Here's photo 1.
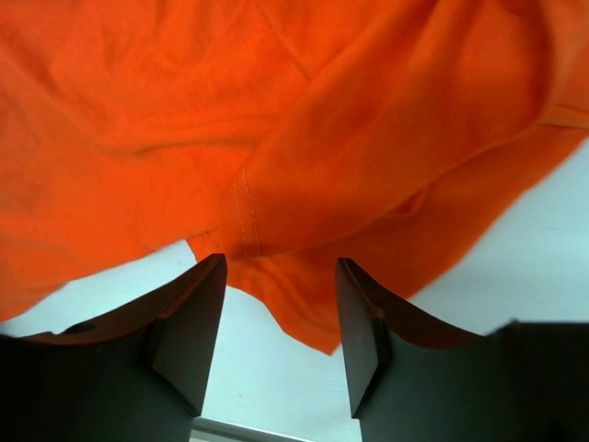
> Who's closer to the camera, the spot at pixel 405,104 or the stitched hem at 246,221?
The nearer one is the spot at pixel 405,104.
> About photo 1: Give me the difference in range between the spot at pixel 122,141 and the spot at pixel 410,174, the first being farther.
I'd say 3.3 centimetres.
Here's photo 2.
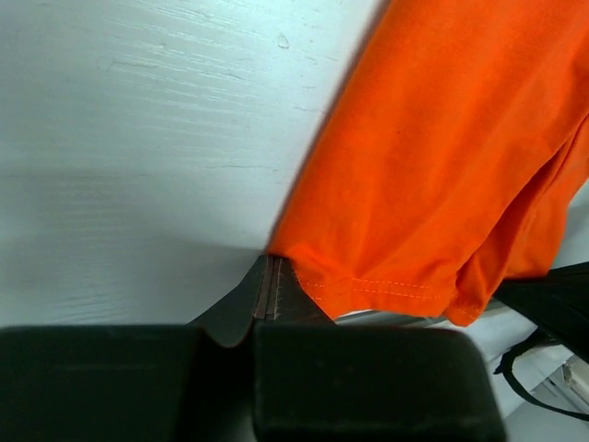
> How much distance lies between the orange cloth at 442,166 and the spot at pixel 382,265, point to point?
Looks like 5.3 centimetres.
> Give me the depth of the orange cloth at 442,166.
Approximately 14.9 centimetres.
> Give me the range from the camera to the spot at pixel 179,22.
I'd say 8.3 centimetres.
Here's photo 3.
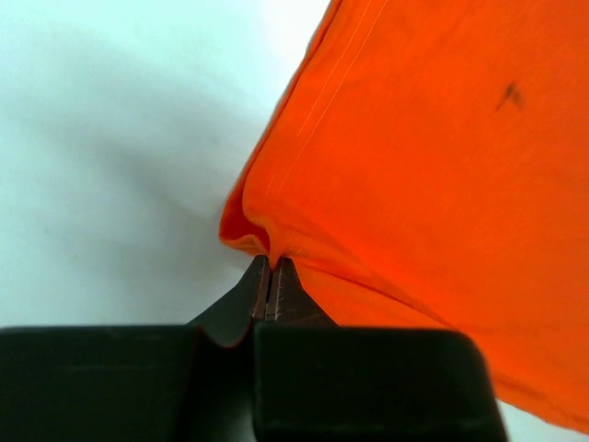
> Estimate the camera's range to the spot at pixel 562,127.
Depth: 19.1 centimetres.
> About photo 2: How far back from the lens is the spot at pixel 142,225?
It's 11.2 centimetres away.
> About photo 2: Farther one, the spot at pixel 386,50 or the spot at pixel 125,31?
That's the spot at pixel 386,50.
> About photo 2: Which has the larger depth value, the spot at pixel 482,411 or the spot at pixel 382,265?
The spot at pixel 382,265 is more distant.
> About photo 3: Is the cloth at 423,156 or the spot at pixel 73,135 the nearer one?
The spot at pixel 73,135 is the nearer one.
